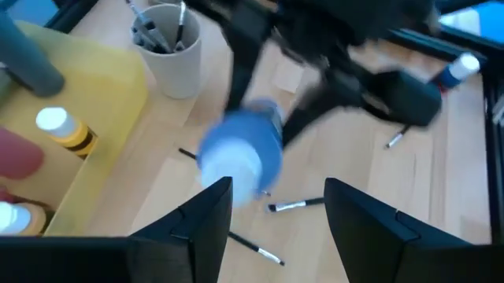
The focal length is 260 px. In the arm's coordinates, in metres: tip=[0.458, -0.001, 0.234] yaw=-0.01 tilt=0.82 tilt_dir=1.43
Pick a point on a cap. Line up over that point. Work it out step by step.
Cap: pixel (235, 160)
Spot straight below the gripper: (237, 241)
Error right in the picture: about -0.018 m
Error up in the picture: about 0.016 m
Picture right, in the arm's axes = (cos(yaw), sin(yaw)) = (cos(-0.01), sin(-0.01)) = (1.000, -0.010)
Picture up, in the arm's axes = (-sin(yaw), cos(yaw)) = (0.010, 1.000)
Move = error right * picture right + error up * picture up = -0.018 * (1.000, -0.010) + 0.016 * (0.010, 1.000) = (-0.018, 0.016) m
Target = tip + move = (0.458, -0.001) + (-0.018, 0.016) = (0.440, 0.015) m
Distance to move = sqrt((-0.018)^2 + 0.016^2) = 0.024 m
Lined up to begin with (within 0.02 m)? 0.024 >= 0.02, so no
